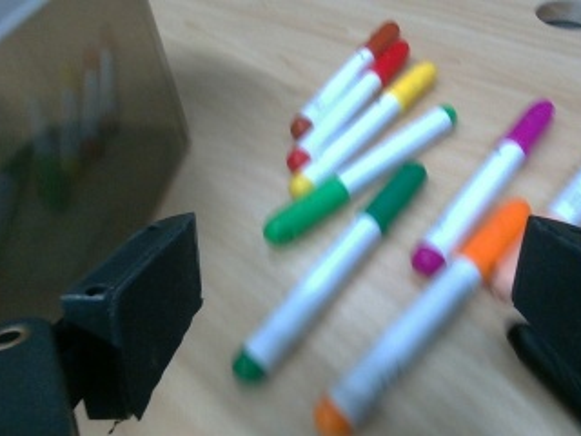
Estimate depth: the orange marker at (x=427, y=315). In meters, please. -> 0.154
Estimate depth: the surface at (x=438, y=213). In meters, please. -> 0.199
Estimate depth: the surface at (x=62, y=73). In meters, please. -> 0.161
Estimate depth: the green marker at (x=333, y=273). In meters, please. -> 0.174
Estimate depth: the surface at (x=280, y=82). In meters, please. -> 0.290
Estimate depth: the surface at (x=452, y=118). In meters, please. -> 0.225
